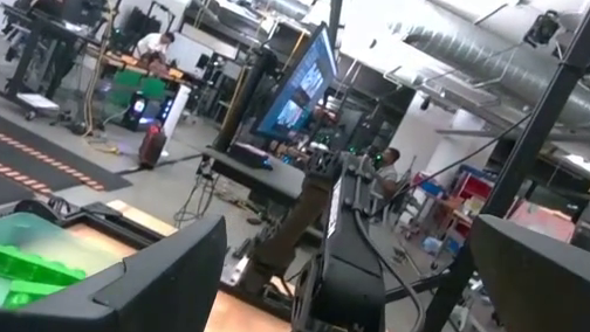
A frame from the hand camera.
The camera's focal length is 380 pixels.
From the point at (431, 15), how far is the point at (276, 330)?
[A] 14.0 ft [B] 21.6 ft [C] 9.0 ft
A
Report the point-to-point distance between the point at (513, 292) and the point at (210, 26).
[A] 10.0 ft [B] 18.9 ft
B
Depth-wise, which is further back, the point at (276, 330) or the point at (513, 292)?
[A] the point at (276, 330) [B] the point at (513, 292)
A
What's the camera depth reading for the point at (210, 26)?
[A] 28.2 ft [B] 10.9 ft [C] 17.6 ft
C
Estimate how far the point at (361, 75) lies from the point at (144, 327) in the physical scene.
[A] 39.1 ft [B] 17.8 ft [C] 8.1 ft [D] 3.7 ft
B
